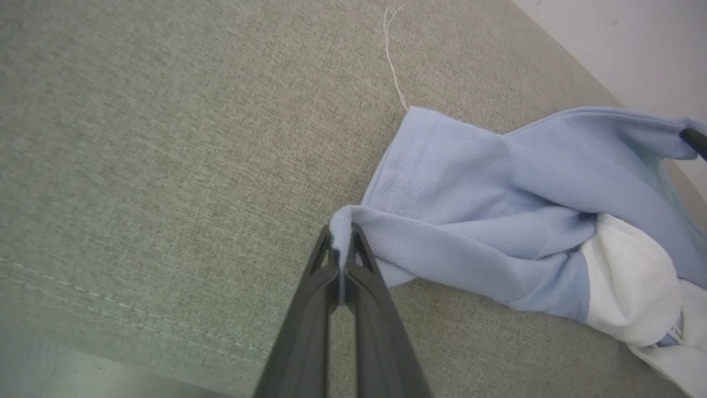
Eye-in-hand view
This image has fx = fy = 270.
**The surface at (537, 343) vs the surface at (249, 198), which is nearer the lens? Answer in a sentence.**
That's the surface at (249, 198).

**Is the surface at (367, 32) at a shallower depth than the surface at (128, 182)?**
No.

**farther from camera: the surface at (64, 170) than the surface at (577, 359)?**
No.

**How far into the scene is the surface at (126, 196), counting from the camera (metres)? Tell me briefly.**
Somewhere near 0.111 m.

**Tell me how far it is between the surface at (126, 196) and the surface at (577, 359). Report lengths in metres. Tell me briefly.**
Somewhere around 0.282 m.

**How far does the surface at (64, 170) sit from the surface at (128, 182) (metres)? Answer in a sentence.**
I'd say 0.025 m.

